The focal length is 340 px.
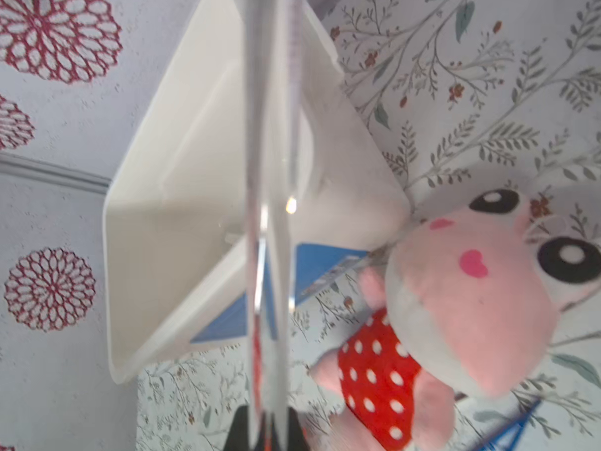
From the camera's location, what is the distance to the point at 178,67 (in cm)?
32.5

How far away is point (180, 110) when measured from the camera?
36.1cm

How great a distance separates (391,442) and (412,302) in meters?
0.10

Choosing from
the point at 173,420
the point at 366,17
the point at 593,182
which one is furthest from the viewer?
the point at 173,420

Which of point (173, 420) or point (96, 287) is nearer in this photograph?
point (173, 420)

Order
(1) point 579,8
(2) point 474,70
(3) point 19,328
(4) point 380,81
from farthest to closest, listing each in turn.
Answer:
(3) point 19,328
(4) point 380,81
(2) point 474,70
(1) point 579,8

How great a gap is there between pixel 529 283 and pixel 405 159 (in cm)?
16.3

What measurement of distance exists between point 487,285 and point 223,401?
404mm

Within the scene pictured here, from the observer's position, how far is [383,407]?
0.789 ft

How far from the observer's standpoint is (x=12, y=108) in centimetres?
54.8

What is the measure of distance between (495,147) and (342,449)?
245 millimetres

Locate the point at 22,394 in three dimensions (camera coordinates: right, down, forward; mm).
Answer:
(-542, 309, 587)

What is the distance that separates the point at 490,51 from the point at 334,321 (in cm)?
26.4

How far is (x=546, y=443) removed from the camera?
23.1cm

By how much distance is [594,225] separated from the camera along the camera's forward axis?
23.3cm

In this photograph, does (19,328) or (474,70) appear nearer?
(474,70)

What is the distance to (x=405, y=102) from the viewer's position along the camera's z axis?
339 mm

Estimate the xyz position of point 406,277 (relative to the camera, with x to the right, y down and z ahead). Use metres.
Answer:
(0.067, 0.032, 0.224)

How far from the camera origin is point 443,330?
0.20 m

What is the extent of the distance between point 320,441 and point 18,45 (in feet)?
2.08

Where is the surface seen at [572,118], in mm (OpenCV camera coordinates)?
(183, -67, 250)

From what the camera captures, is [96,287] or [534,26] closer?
[534,26]

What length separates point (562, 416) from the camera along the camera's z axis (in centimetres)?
22.8
